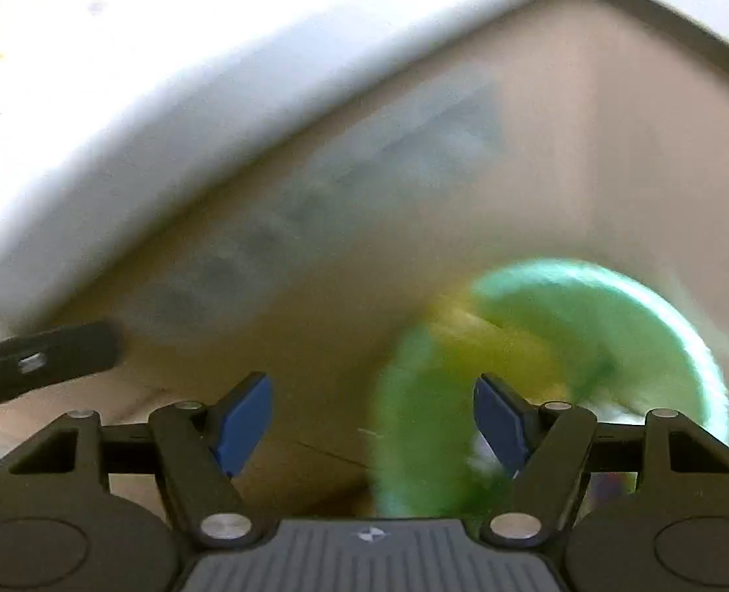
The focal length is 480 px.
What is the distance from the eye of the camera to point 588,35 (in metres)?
0.269

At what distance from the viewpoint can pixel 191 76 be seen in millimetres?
188

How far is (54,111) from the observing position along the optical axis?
24.7 centimetres

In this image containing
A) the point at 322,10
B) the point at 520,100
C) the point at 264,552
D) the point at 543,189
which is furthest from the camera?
the point at 543,189

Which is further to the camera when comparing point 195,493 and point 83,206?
point 83,206

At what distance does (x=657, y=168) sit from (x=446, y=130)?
0.164 metres

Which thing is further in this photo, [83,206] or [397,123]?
[397,123]

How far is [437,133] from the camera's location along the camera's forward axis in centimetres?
28.9

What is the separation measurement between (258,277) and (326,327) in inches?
3.12

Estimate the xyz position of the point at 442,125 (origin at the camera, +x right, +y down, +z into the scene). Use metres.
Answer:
(0.047, -0.103, 0.286)

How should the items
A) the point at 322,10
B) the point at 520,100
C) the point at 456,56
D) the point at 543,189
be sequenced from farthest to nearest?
the point at 543,189, the point at 520,100, the point at 456,56, the point at 322,10

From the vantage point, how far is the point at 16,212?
0.642 ft

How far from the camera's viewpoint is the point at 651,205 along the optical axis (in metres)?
0.332

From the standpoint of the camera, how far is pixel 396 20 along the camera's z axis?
205 millimetres

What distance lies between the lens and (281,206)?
0.281 meters

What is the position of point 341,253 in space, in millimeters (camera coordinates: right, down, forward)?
(-15, -28, 329)

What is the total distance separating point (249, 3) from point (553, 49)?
0.190 metres

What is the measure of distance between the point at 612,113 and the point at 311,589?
14.28 inches

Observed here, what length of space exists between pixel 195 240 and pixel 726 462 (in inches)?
10.40

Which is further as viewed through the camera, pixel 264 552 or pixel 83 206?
pixel 83 206

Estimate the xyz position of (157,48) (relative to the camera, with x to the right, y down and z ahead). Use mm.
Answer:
(-109, -128, 219)

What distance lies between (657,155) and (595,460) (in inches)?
11.90

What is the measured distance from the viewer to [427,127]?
0.282m
